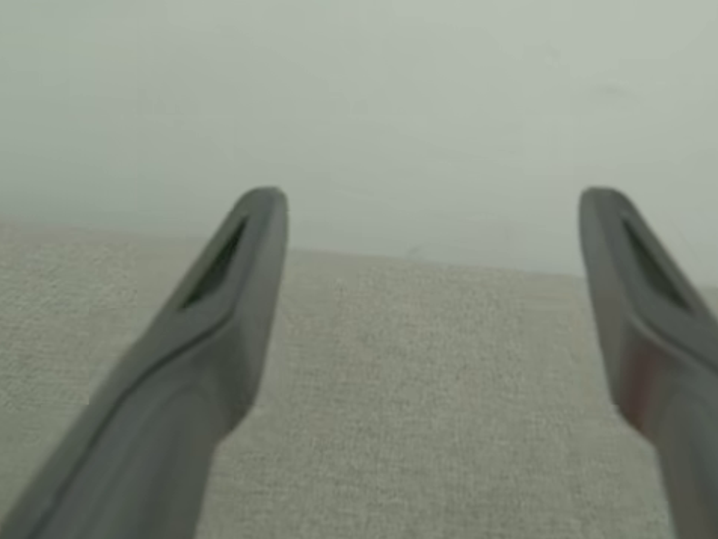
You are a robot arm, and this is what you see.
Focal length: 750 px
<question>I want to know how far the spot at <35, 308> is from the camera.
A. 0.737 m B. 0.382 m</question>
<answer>B</answer>
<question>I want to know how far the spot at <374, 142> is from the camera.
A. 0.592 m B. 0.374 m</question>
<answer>A</answer>
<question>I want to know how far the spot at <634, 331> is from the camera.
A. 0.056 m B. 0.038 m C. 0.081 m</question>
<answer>C</answer>
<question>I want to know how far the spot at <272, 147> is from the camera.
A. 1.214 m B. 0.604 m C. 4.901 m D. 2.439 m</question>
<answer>B</answer>
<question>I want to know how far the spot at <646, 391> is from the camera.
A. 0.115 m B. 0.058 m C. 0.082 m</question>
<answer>C</answer>
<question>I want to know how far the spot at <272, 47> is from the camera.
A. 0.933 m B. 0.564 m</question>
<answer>B</answer>
